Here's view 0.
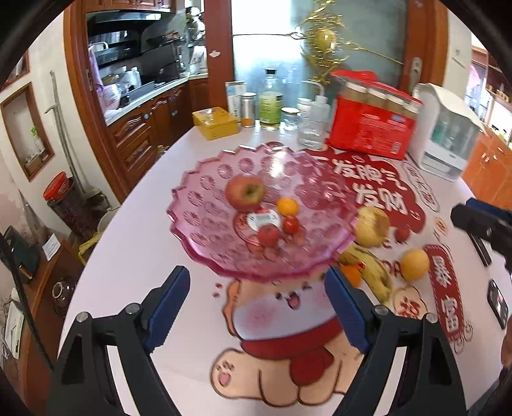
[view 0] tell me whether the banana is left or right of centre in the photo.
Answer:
right
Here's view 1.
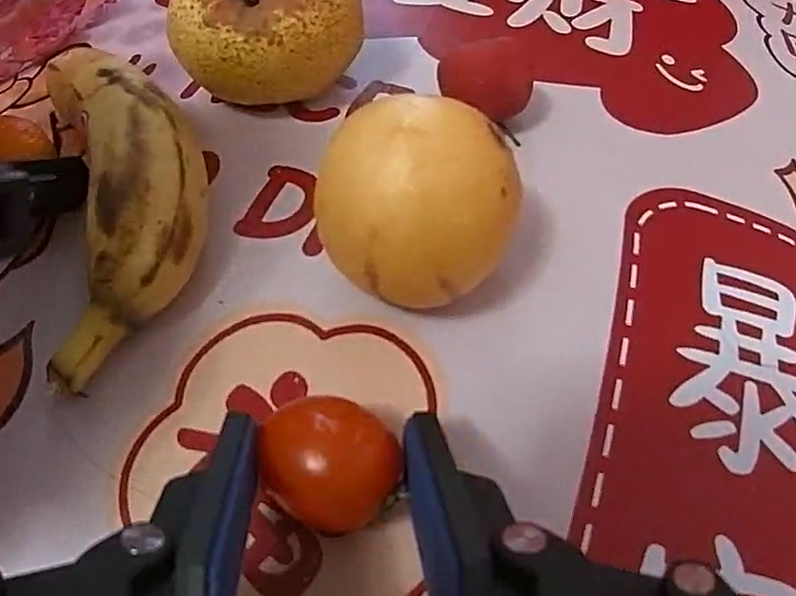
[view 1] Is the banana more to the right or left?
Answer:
left
